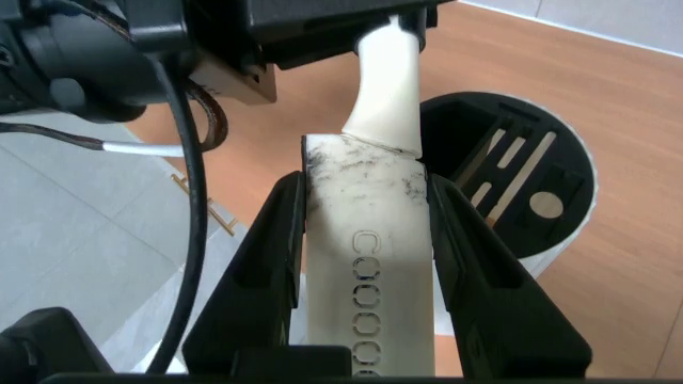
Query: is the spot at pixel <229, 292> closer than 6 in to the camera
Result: yes
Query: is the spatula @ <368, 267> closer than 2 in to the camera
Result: no
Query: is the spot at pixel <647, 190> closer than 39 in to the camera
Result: yes
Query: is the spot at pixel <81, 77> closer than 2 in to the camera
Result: no
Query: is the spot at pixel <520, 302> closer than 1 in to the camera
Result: no
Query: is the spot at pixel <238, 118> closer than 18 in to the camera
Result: no
